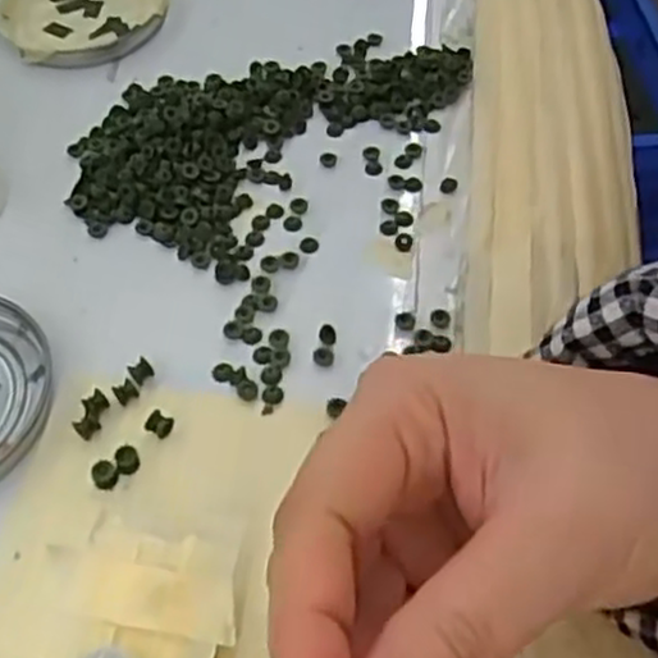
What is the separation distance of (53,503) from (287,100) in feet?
0.627

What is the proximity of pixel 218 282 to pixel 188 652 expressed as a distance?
0.139 m

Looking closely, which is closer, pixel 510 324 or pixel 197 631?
pixel 197 631

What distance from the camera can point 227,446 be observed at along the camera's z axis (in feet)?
0.986

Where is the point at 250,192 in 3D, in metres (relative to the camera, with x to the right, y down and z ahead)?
(-0.031, -0.055, 0.362)

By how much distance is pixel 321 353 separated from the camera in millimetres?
319

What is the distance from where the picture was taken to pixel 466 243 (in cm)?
34.6

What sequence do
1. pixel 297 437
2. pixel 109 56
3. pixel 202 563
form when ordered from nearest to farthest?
pixel 202 563 → pixel 297 437 → pixel 109 56

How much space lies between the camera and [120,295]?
0.336 meters

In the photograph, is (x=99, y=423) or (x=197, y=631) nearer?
(x=197, y=631)

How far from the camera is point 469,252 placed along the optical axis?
34.4 centimetres

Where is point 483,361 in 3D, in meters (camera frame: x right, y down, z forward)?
(0.037, 0.007, 0.222)

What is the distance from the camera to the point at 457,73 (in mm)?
392

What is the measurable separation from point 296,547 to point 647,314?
113mm

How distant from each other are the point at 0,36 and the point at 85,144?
3.17 inches

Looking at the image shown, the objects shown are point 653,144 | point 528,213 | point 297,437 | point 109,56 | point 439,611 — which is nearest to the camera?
point 439,611

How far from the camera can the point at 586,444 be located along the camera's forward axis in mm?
207

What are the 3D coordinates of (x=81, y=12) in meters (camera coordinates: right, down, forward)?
(-0.121, -0.156, 0.433)

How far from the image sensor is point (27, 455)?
0.299 metres

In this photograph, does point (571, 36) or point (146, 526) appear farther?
point (571, 36)

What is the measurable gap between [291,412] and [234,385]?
0.021m

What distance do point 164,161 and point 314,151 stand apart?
0.202ft

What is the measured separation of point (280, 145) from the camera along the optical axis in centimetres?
37.8
